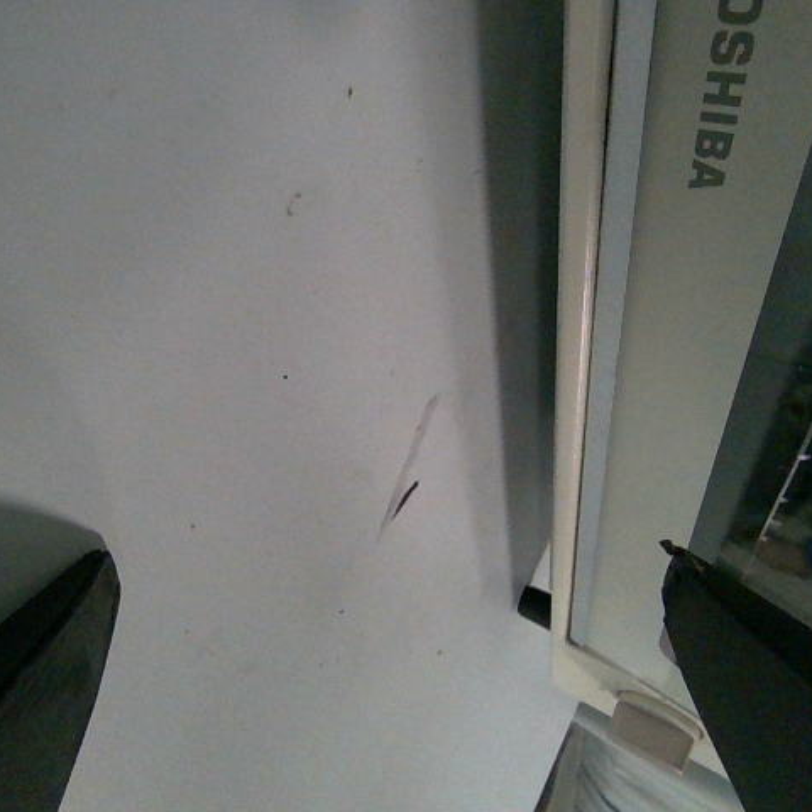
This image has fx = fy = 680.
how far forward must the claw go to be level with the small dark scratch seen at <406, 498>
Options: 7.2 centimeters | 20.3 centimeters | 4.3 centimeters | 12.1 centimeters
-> 7.2 centimeters
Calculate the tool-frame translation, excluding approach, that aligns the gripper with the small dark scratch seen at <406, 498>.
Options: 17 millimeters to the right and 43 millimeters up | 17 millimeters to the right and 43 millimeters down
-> 17 millimeters to the right and 43 millimeters down
